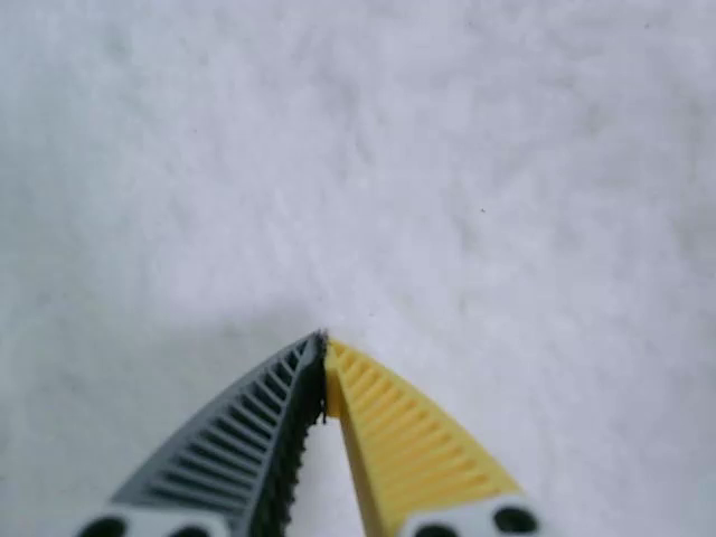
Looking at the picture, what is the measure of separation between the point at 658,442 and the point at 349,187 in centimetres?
10.3

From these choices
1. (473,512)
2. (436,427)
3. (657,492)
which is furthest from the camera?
(657,492)

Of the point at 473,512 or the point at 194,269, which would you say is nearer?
the point at 473,512

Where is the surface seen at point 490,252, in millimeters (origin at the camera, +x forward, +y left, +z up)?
(134, -37, 3)

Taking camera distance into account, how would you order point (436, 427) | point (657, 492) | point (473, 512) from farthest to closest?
point (657, 492) > point (436, 427) > point (473, 512)

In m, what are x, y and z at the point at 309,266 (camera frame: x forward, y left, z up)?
(0.135, 0.011, -0.001)

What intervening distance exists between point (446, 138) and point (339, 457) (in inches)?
3.48

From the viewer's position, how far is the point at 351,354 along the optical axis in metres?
0.118

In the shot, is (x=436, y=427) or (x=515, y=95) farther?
(x=515, y=95)

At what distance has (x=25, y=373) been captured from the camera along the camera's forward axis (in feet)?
0.442

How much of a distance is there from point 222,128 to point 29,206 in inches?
2.22

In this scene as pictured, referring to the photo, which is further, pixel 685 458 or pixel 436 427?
pixel 685 458

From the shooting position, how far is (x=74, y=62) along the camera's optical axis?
14.2 centimetres

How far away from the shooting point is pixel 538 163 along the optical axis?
136mm

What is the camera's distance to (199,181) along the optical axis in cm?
13.8

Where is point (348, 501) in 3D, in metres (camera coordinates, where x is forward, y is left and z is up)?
(0.129, 0.000, -0.061)

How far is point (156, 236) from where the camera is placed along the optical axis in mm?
137

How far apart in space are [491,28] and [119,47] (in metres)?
0.103

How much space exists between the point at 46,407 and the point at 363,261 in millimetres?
92

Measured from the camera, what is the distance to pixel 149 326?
13.5 cm

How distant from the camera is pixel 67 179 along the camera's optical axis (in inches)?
5.48

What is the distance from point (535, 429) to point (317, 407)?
0.187 ft

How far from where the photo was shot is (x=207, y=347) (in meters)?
0.134
